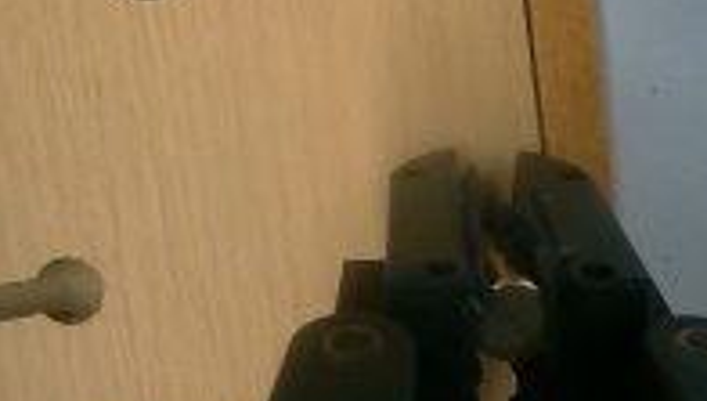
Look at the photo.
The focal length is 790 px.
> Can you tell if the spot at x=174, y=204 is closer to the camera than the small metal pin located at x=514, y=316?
No
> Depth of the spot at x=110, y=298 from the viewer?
13.3 cm
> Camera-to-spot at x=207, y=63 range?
12.7 cm
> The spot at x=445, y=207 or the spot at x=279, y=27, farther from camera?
The spot at x=279, y=27
